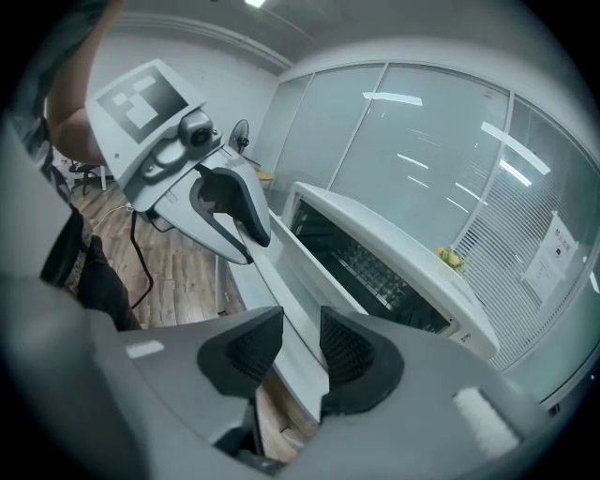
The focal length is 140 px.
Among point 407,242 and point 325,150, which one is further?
point 325,150

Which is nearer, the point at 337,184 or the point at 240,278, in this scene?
the point at 240,278

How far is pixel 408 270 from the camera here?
14.3 centimetres

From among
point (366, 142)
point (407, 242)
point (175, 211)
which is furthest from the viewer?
point (366, 142)

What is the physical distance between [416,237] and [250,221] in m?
1.055

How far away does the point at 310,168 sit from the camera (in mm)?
1458

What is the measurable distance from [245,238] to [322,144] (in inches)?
61.14

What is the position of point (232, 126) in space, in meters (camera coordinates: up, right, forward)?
(2.115, -1.309, 2.098)

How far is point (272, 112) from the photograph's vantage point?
202.8 cm

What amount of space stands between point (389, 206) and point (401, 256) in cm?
97.0

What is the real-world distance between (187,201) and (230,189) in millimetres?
50

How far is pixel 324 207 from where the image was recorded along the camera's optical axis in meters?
0.229

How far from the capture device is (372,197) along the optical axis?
1.019 meters

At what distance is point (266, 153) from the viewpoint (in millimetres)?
2140

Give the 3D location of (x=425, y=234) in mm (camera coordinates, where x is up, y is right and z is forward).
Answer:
(21, 806, 758)

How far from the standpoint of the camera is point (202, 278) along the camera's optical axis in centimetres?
102.0

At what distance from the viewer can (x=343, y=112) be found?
1.090 metres
